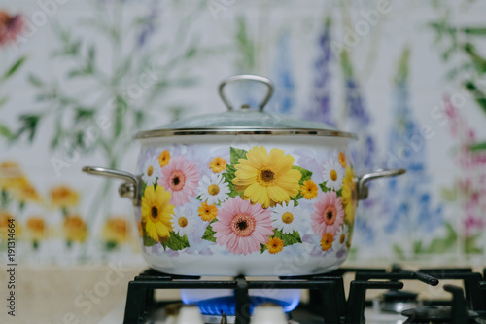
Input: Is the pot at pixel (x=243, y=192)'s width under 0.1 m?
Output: No.
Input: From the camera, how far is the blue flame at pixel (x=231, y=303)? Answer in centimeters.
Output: 90 cm or so.
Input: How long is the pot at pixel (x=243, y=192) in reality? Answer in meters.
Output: Somewhere around 0.32 m.
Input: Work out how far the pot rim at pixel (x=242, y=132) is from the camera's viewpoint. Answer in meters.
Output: The pot rim at pixel (x=242, y=132) sits about 0.87 m away.
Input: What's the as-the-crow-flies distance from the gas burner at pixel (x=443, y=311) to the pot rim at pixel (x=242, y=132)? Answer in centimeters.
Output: Roughly 27 cm in a straight line.
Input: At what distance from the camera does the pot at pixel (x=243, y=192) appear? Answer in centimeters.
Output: The depth is 87 cm.
